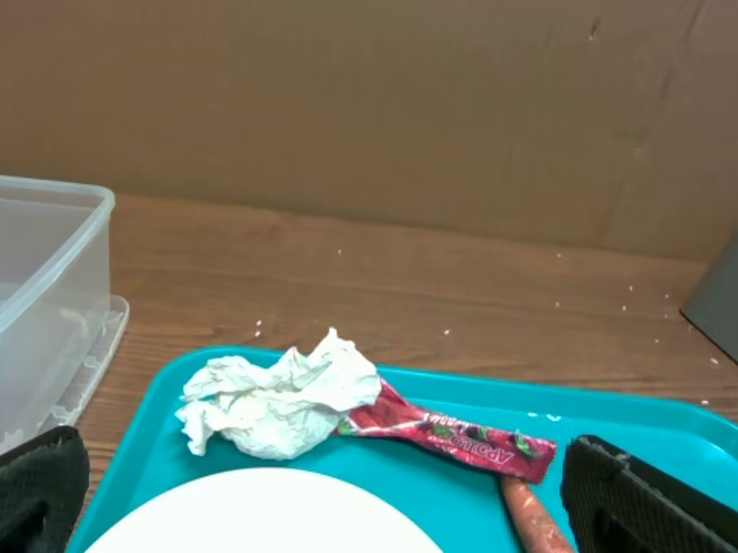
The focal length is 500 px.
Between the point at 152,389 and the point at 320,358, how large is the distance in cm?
11.1

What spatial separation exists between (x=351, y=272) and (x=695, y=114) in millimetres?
424

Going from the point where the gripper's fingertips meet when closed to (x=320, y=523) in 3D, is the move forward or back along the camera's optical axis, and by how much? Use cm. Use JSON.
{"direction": "forward", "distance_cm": 14.8}

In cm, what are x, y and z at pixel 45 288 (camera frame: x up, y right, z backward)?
(-0.6, -15.6, -22.8)

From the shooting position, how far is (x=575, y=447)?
0.10 metres

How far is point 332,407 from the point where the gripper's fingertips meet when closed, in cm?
18.2

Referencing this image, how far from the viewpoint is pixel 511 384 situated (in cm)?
36.6

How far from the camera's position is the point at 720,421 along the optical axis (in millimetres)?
369

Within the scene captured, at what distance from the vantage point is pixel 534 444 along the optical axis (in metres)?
0.29

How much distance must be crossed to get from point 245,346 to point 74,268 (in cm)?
13.9

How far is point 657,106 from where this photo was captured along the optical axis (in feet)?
1.88

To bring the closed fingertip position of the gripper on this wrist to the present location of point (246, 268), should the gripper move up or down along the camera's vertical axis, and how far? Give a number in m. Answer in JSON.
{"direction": "up", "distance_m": 0.042}

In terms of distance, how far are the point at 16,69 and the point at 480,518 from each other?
627 millimetres

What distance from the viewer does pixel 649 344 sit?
0.48 metres

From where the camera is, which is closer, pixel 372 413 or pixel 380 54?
pixel 372 413

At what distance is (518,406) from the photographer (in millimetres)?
364

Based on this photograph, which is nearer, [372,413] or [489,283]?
[372,413]

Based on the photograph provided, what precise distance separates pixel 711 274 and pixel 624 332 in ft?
0.35

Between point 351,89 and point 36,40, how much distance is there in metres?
0.34

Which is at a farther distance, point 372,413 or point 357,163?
point 357,163

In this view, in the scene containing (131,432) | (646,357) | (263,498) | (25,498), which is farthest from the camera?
(646,357)

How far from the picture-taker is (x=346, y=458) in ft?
0.98

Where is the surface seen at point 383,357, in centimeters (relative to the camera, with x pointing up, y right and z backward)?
(-6.3, 1.1, -39.5)

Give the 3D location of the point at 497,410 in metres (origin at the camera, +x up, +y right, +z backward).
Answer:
(-0.095, 0.090, -0.362)

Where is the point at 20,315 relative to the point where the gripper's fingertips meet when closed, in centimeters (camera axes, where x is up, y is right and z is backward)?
(1.6, -14.8, -11.7)

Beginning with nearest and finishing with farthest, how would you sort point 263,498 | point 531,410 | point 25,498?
1. point 25,498
2. point 263,498
3. point 531,410

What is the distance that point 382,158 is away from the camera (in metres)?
0.59
